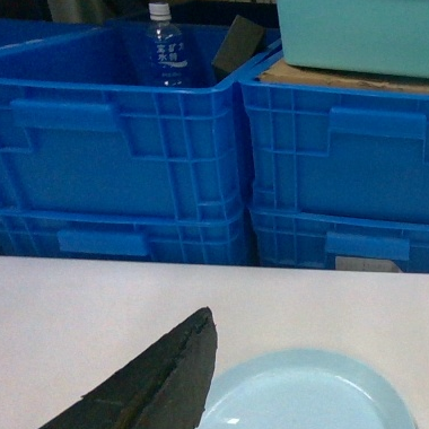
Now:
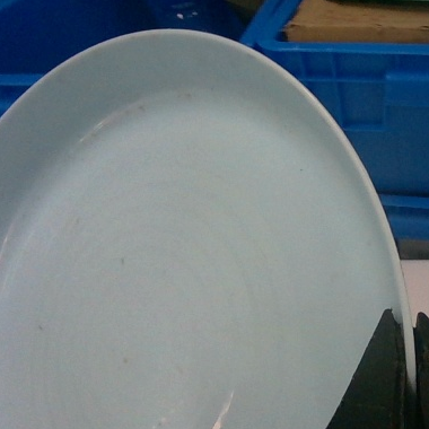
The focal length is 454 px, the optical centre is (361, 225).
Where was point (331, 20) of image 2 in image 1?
[293, 75]
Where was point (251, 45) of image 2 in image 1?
[232, 81]
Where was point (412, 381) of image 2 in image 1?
on the gripper
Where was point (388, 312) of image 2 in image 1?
on the gripper
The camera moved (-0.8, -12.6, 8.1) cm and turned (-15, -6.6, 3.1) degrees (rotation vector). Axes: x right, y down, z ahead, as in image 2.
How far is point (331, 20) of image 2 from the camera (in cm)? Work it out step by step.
Match in image 1: (293, 75)
Lens distortion: small
Without the rotation = (293, 75) rotated by (15, 6.6, -3.1) degrees = (328, -67)
Shift in y = -67 - 20 = -87 px
Pixels from centre = -67 - 225 = -292 px
Depth = (focal length · move down - pixels from centre · move ahead) / shift = (454 · (-12.6) - (-292) · 8.1) / (-87) = (-5720.4 - (-2365.2)) / (-87) = -3355.2 / (-87) = 38.6 cm
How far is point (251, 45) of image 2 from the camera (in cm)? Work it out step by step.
Match in image 1: (232, 81)
Lens distortion: small
Without the rotation = (232, 81) rotated by (15, 6.6, -3.1) degrees = (263, -52)
Shift in y = -52 - 45 = -97 px
Pixels from centre = -52 - 225 = -277 px
Depth = (focal length · move down - pixels from centre · move ahead) / shift = (454 · (-12.6) - (-277) · 8.1) / (-97) = (-5720.4 - (-2243.7)) / (-97) = -3476.7 / (-97) = 35.8 cm
